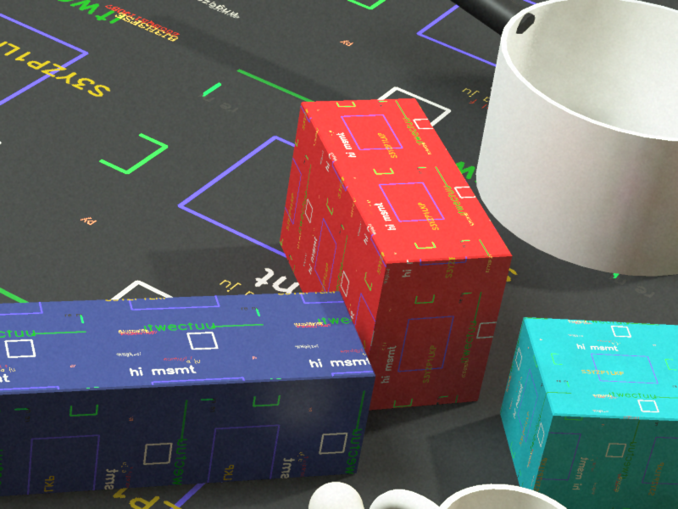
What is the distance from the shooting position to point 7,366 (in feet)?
2.944

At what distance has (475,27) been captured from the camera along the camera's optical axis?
1.377 m

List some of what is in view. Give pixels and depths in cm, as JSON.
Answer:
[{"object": "box", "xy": [396, 247], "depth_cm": 96.5}]

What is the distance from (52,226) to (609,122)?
1.267 feet

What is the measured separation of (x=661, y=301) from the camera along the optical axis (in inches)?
44.50

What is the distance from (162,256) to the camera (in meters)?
1.095

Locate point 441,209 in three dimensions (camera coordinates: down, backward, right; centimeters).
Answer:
(-2.3, -99.9, 5.3)

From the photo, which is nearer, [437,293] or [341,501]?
[341,501]

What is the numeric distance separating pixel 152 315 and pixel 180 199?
8.23 inches

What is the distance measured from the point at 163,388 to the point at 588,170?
0.325 m

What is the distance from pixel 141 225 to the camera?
43.99 inches

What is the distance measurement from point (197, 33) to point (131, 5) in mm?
54

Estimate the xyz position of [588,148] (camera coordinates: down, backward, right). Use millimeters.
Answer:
(-60, -1105, 141)

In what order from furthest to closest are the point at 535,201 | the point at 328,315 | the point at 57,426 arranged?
the point at 535,201 > the point at 328,315 > the point at 57,426

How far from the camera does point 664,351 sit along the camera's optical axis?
3.214 feet

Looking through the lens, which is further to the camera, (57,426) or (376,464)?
(376,464)

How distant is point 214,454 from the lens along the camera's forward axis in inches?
36.83

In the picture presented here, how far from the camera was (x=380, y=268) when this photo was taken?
3.156ft
